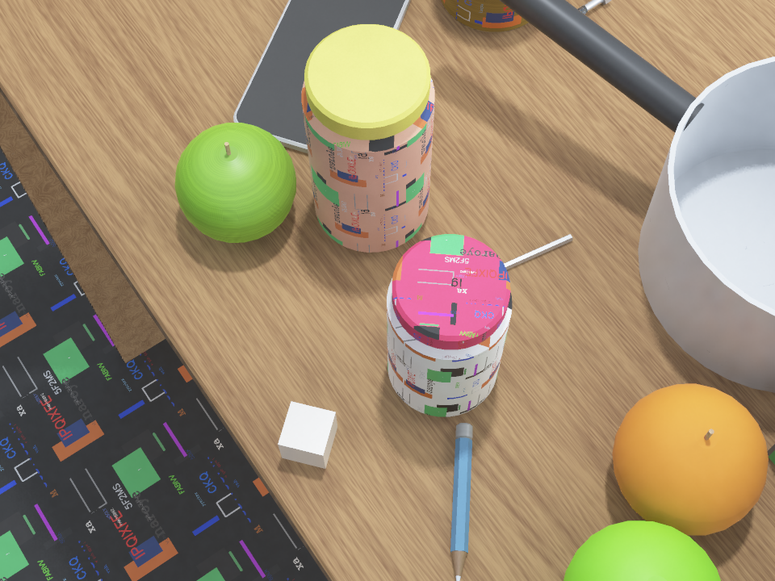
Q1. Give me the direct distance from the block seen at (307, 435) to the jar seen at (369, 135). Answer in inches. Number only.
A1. 6.5

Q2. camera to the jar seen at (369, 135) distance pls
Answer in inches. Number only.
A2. 22.8

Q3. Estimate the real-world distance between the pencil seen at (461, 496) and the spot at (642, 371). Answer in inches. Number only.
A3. 5.2

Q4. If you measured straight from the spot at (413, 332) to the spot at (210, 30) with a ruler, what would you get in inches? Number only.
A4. 12.4

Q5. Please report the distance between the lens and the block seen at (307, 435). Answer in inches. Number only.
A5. 24.5

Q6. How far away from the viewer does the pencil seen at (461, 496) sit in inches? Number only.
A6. 24.6

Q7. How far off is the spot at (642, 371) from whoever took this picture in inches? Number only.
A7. 26.1

